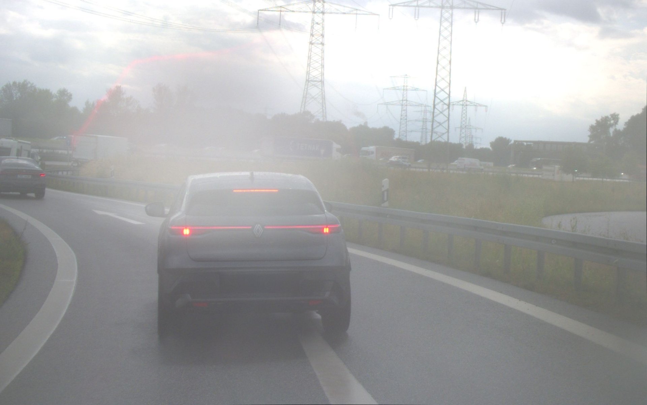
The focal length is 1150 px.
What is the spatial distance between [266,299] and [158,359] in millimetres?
1005

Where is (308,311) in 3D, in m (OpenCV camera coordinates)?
(-0.10, 0.93, 9.57)

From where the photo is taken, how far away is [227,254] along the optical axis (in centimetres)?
953

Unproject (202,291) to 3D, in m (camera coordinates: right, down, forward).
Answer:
(-0.98, 0.76, 9.50)

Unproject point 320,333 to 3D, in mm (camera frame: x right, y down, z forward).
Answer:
(-7, 1117, 9602)

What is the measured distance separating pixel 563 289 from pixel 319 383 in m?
6.42

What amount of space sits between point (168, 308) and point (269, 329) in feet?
2.78

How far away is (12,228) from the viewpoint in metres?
21.1

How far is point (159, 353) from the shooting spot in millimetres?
9436

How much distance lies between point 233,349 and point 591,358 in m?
2.97

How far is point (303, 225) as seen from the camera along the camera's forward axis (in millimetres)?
9591

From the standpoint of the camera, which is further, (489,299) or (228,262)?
(489,299)

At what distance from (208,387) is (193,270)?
0.95m

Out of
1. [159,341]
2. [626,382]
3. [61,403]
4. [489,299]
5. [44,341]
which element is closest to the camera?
[61,403]

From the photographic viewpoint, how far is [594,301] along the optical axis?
1333 centimetres

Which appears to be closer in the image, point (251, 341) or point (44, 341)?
point (251, 341)

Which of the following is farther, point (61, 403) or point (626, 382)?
point (626, 382)

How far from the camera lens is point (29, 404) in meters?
7.64

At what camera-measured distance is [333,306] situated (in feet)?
31.6

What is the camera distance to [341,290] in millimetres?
9621

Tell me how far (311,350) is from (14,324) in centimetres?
372

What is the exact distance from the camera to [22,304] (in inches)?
536

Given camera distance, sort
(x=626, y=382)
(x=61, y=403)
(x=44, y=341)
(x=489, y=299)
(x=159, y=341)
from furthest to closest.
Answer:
1. (x=489, y=299)
2. (x=44, y=341)
3. (x=159, y=341)
4. (x=626, y=382)
5. (x=61, y=403)
